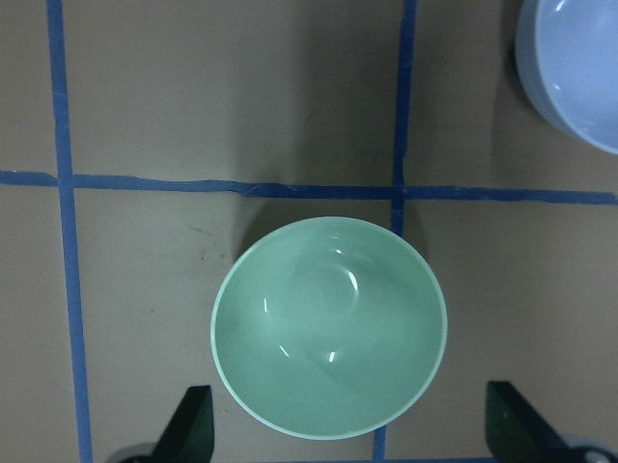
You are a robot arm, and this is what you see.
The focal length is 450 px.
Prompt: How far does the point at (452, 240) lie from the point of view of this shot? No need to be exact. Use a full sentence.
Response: The distance between the lens and the point at (452, 240) is 349 millimeters.

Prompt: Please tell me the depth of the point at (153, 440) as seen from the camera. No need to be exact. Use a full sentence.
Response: In this image, the depth of the point at (153, 440) is roughly 364 millimeters.

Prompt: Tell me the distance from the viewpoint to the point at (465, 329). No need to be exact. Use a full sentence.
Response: The range from the camera to the point at (465, 329) is 367 millimeters.

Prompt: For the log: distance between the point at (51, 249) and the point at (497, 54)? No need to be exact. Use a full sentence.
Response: distance from the point at (51, 249) to the point at (497, 54) is roughly 352 millimeters

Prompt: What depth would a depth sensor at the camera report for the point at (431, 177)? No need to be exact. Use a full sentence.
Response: Looking through the camera, the point at (431, 177) is about 337 millimeters away.

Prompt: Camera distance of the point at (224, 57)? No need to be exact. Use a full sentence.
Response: The point at (224, 57) appears at a camera distance of 307 millimeters.

